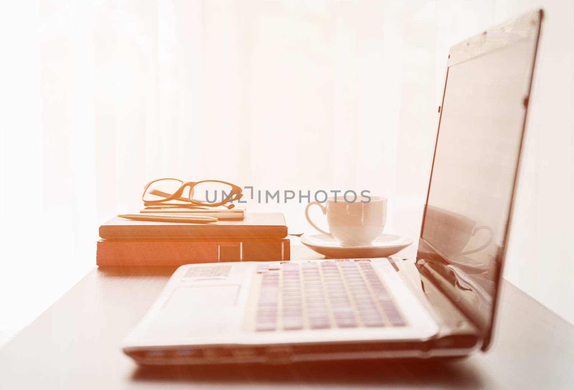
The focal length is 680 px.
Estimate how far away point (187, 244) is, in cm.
73.3
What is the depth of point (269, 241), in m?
0.728
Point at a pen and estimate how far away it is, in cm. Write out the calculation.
Position in the image: (169, 217)
Endpoints: (117, 215), (216, 220)
Apparent size = √((216 − 117)² + (220 − 215)²) = 99 px
True size ≈ 11.1 cm
Depth = focal length × true size ÷ apparent size = 680 × 11.1 ÷ 99 = 76.2 cm
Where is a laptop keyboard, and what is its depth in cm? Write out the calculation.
Position in the image: (324, 297)
Endpoints: (259, 295), (391, 299)
Apparent size = √((391 − 259)² + (299 − 295)²) = 132 px
True size ≈ 10.6 cm
Depth = focal length × true size ÷ apparent size = 680 × 10.6 ÷ 132 = 54.6 cm
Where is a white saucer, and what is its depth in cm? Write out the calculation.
Position in the image: (356, 251)
Endpoints: (301, 241), (411, 243)
Apparent size = √((411 − 301)² + (243 − 241)²) = 110 px
True size ≈ 12.2 cm
Depth = focal length × true size ÷ apparent size = 680 × 12.2 ÷ 110 = 75.4 cm
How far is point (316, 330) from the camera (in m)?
0.493
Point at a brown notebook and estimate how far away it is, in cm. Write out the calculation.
Position in the image: (189, 250)
Endpoints: (97, 252), (288, 248)
Apparent size = √((288 − 97)² + (252 − 248)²) = 191 px
True size ≈ 20.6 cm
Depth = focal length × true size ÷ apparent size = 680 × 20.6 ÷ 191 = 73.3 cm
